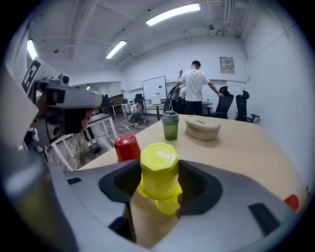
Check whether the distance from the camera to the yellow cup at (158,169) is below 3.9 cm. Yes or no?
no

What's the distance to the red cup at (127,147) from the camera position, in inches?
5.1 in

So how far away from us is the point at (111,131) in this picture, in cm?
233.9 cm

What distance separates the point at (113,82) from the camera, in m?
3.445 m

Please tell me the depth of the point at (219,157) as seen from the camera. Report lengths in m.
0.240 m

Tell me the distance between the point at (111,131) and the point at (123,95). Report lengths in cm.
312.7 cm

